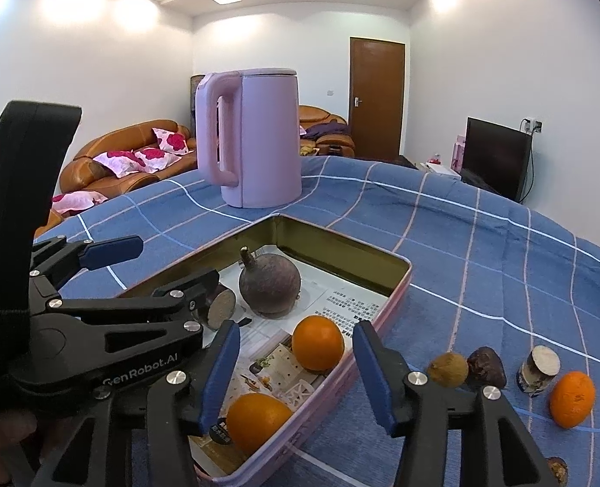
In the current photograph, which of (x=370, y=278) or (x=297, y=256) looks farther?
(x=297, y=256)

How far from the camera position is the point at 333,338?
0.153m

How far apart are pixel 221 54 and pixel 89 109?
247.5 cm

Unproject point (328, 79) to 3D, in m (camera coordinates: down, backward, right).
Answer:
(-2.530, -3.501, 0.443)

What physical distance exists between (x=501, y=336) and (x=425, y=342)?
0.081m

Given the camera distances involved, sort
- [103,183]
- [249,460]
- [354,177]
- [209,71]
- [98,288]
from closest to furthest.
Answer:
[249,460]
[98,288]
[354,177]
[103,183]
[209,71]

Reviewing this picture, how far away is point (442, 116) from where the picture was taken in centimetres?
238.1

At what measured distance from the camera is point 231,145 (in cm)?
35.0

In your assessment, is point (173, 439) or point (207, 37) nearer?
point (173, 439)

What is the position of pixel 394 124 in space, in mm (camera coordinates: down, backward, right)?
(-1900, -3747, 1495)

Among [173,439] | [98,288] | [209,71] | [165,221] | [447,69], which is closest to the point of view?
[173,439]

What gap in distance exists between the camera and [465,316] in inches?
7.89

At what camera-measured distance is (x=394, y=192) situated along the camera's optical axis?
1.221 ft

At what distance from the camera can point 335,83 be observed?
11.553 feet

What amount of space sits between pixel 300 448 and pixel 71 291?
0.921 ft

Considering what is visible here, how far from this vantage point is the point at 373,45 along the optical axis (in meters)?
3.139

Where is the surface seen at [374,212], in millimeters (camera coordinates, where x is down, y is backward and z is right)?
(-46, -371, 107)

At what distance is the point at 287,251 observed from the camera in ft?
0.933

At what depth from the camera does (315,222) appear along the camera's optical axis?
0.351 m

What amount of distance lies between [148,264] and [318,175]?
31.4cm

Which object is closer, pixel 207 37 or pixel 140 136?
pixel 140 136

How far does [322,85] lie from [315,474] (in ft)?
14.162

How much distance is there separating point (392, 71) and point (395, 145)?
4.122 ft
